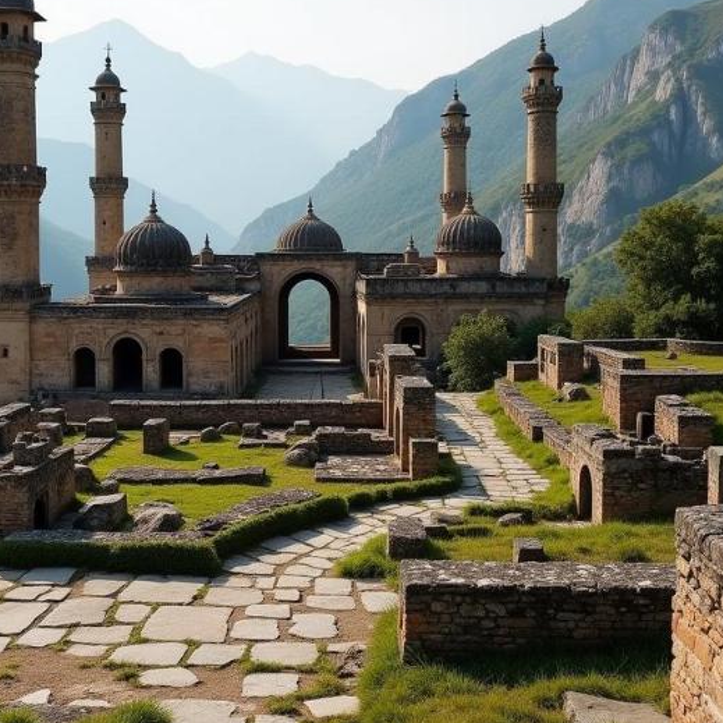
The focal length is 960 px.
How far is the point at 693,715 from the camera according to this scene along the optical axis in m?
5.31

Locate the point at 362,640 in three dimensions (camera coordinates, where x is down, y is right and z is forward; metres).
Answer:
(2.50, 0.00, 8.75)

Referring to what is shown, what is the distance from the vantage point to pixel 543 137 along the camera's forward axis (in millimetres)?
38520

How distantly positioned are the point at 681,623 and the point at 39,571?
7480mm

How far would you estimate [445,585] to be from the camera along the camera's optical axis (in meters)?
7.51

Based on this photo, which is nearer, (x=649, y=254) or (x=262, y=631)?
(x=262, y=631)

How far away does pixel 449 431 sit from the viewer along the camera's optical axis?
67.9 ft

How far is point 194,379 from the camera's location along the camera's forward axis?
98.7 ft

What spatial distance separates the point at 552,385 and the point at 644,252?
32.0 ft

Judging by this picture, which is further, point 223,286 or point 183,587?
point 223,286

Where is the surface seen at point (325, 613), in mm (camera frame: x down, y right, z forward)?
(2460, -362, 9483)

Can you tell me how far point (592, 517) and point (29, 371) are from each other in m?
22.1

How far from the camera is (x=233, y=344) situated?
30.7m

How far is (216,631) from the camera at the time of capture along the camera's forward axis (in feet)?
29.2

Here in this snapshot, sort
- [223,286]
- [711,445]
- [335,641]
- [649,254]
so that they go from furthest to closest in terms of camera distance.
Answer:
[223,286] → [649,254] → [711,445] → [335,641]

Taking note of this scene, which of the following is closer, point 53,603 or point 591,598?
point 591,598

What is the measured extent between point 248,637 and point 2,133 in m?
26.2

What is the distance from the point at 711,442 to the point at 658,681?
8484 millimetres

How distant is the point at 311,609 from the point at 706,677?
5044 millimetres

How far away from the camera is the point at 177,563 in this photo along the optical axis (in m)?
10.7

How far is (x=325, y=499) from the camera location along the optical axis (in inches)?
521

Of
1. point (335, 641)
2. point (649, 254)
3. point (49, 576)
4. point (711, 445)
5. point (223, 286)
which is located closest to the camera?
point (335, 641)

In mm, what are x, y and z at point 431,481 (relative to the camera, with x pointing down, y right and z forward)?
(1854, 1071, 15067)
